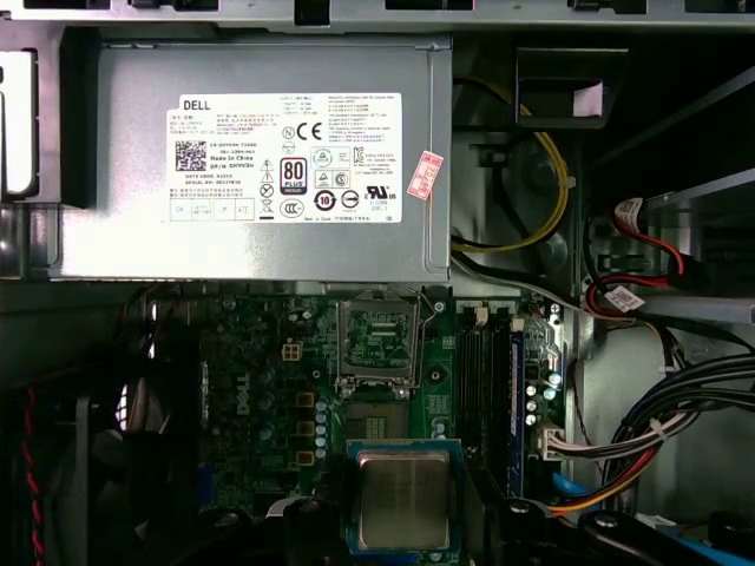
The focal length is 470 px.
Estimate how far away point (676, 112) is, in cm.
20.9
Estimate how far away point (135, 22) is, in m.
0.144
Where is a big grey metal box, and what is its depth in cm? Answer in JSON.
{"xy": [135, 235], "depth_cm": 15.3}
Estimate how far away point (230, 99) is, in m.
0.152
